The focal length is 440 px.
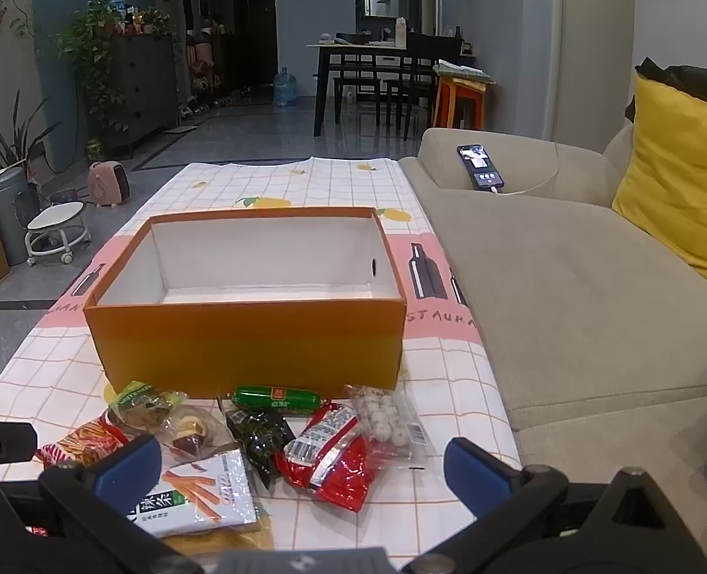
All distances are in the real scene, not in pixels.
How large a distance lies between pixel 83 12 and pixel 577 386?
3467 millimetres

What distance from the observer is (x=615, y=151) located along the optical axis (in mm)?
1164

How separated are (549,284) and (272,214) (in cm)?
42.8

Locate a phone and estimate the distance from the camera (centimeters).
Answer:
[482, 165], 106.2 centimeters

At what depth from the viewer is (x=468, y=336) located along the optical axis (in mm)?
524

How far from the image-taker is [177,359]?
15.07 inches

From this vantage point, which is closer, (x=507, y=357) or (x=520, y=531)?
(x=520, y=531)

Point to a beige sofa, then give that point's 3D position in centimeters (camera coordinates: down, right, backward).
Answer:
(575, 304), at (1.8, 33.2, -59.9)

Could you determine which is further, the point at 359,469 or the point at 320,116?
the point at 320,116

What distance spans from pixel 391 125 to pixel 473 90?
1.332 metres

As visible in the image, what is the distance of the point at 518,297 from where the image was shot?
614 mm

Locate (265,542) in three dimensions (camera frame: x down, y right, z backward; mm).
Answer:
(187, -61, -280)

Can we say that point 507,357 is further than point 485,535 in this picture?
Yes

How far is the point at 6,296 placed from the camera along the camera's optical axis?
1.286 meters

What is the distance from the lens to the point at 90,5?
225.0cm

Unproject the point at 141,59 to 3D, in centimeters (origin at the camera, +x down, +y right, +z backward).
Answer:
(-186.4, -159.7, -287.4)

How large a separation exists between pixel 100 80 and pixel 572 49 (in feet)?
10.026

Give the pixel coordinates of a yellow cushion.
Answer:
(693, 175)

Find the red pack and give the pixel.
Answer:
(331, 456)

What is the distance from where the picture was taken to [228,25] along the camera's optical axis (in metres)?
5.197

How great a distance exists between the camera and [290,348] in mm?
386
